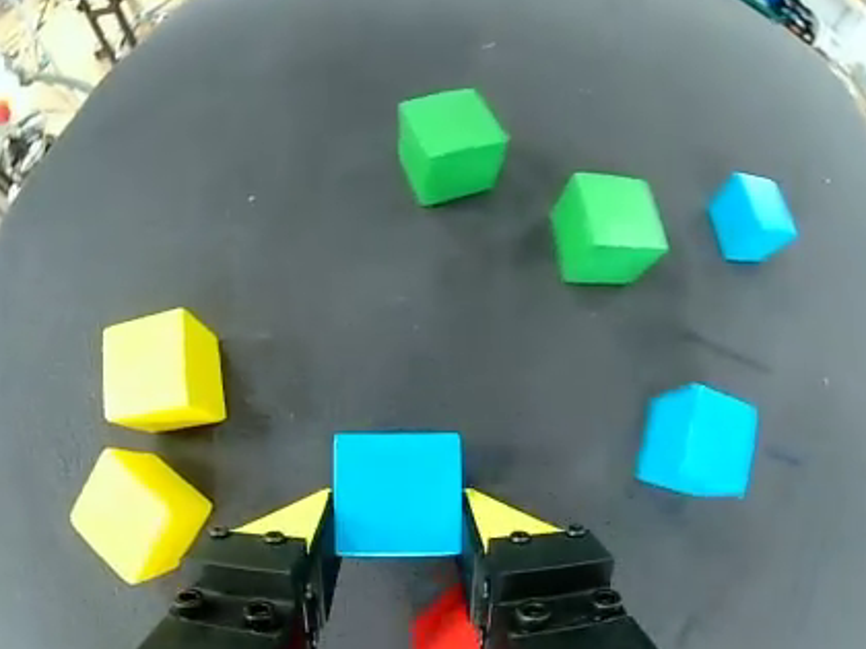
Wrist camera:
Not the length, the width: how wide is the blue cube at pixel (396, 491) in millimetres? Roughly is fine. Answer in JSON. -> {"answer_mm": 31}
